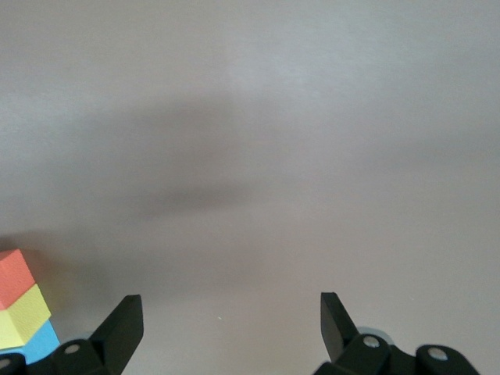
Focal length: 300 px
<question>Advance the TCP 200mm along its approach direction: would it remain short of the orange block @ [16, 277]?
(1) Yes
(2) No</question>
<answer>1</answer>
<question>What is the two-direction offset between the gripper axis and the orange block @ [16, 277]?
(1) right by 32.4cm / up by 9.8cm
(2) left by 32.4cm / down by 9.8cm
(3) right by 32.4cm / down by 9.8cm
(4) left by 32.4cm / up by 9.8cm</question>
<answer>2</answer>
